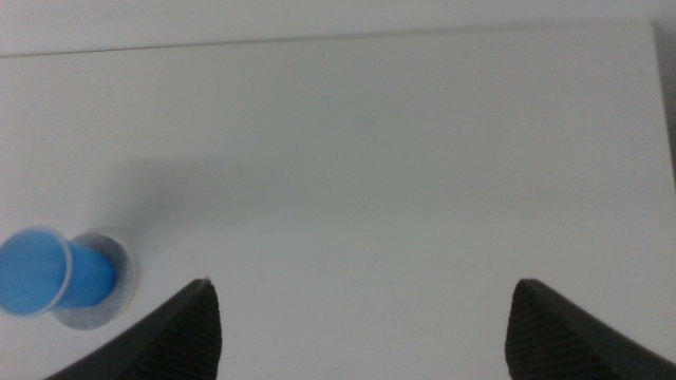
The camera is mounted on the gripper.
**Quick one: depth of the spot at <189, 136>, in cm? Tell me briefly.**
The depth of the spot at <189, 136> is 49 cm.

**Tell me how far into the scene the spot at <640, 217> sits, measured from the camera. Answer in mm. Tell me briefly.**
From the lens, the spot at <640, 217> is about 387 mm away.

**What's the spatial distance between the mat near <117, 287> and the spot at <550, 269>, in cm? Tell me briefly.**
As the crow flies, the mat near <117, 287> to the spot at <550, 269> is 38 cm.

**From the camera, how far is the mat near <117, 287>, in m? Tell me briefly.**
The z-distance from the camera to the mat near <117, 287> is 0.45 m.

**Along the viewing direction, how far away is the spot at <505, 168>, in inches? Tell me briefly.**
The z-distance from the camera to the spot at <505, 168> is 16 in.

